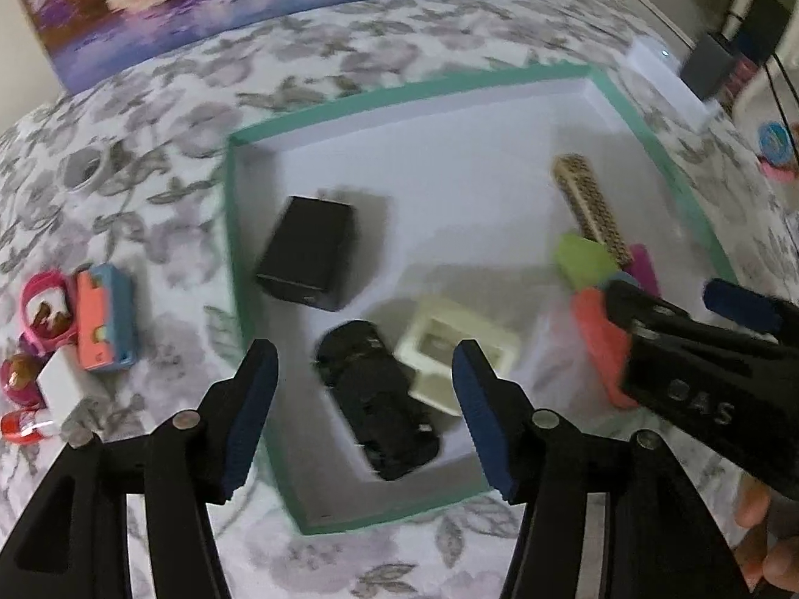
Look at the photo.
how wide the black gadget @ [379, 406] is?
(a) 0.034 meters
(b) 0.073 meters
a
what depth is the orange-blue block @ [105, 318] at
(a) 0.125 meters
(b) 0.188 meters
b
